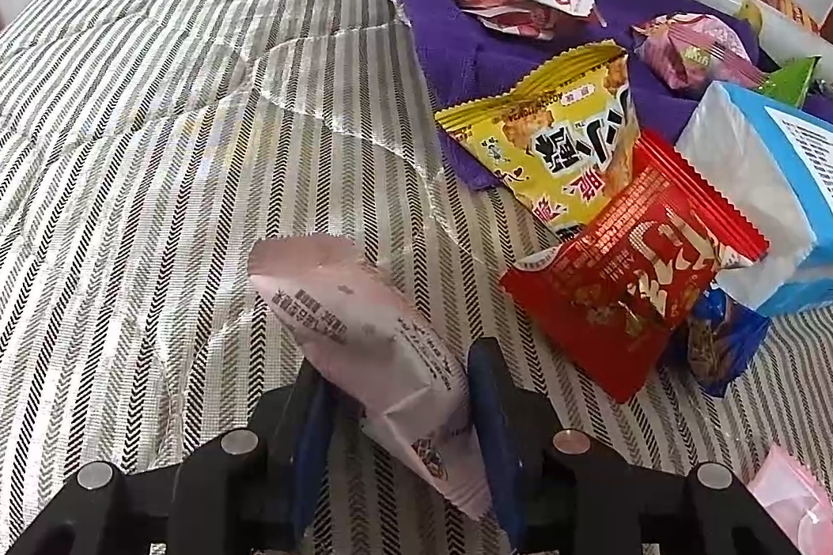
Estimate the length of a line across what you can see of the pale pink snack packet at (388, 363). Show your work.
Real size: about 2.2 cm
Edge pixels: (350, 395), (431, 329)
Apparent size = sqrt((431 - 350)^2 + (395 - 329)^2) = 104 px
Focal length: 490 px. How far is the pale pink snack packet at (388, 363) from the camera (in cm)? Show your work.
Depth = focal length * real size / apparent size = 490 * 2.2 / 104 = 10.4 cm
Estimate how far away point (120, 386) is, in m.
0.109
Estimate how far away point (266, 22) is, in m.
0.235
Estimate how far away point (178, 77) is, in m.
0.196
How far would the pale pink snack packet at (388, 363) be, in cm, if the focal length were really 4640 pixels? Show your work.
Depth = focal length * real size / apparent size = 4640 * 2.2 / 104 = 98.2 cm
